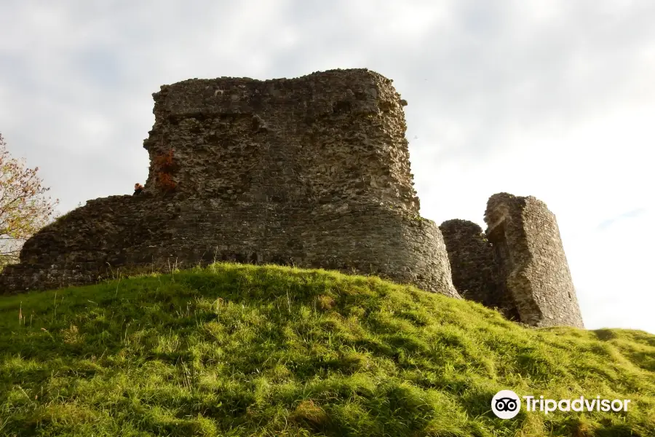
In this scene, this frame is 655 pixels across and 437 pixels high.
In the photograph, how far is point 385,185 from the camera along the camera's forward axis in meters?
12.4

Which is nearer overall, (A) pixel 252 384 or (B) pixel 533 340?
(A) pixel 252 384

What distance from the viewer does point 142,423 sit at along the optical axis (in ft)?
18.4

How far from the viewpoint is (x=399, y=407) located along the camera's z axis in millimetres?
6043

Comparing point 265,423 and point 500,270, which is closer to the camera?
point 265,423

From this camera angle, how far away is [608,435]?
6.07 m

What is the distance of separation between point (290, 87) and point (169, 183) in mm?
3795

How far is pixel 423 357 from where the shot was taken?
7.62m

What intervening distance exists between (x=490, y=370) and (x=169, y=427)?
14.1 ft

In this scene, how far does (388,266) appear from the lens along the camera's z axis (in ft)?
36.7

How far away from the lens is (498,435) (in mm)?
5730

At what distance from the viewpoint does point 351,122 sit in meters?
13.0

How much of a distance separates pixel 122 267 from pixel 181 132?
349 centimetres

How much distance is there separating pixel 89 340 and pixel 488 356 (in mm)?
5707

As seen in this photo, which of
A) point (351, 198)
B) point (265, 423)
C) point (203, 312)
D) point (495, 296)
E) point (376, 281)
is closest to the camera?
point (265, 423)

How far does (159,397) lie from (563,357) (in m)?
6.09

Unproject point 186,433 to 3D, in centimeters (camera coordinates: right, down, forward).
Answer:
(-140, 214, 549)

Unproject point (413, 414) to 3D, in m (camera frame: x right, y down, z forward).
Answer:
(0.91, 2.09, 5.88)

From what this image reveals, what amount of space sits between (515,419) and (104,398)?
4499mm

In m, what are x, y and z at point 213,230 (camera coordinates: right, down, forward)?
(-2.45, 0.26, 11.87)

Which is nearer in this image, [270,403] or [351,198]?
[270,403]

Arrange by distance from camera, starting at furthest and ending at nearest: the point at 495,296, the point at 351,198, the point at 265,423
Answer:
the point at 495,296 > the point at 351,198 > the point at 265,423

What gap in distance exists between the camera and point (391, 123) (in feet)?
43.6
